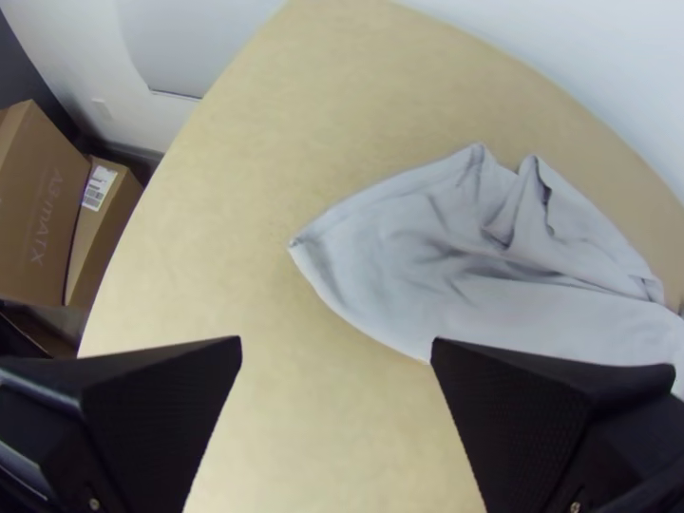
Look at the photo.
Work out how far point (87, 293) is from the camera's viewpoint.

~84.5 cm

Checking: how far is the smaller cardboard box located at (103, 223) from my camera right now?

~84.7 cm

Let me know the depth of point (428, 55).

~31.6 cm

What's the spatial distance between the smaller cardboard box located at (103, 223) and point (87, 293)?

~24.0 cm

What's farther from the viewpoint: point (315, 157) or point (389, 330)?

point (315, 157)

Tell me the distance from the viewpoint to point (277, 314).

~21.6 cm

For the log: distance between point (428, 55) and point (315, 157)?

~20.4 cm

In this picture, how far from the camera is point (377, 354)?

~22.1 cm

